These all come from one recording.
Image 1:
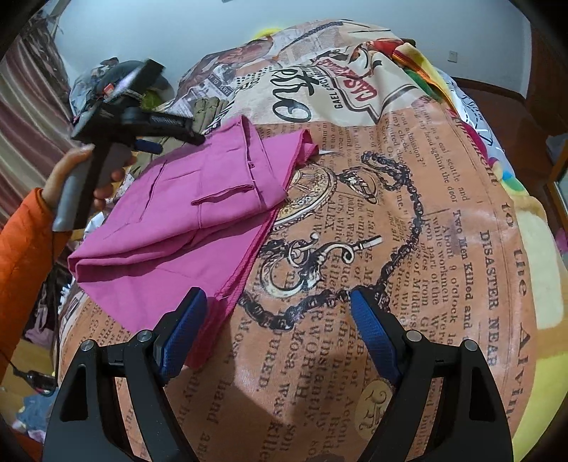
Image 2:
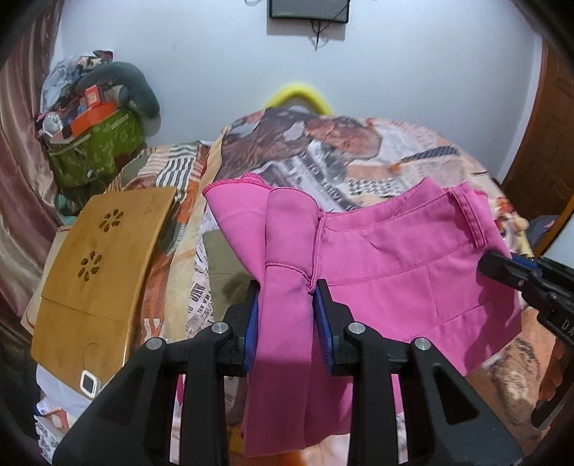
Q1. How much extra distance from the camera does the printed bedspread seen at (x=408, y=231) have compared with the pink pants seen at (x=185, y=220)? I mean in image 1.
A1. About 3.5 centimetres further away.

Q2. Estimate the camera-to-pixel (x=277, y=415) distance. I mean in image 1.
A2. 8.2 centimetres from the camera.

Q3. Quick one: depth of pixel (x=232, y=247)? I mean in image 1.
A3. Around 14.0 centimetres.

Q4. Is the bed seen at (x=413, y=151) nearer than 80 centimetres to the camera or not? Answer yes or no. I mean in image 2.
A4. yes

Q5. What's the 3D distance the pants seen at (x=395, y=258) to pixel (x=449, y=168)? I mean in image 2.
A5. approx 47.2 centimetres

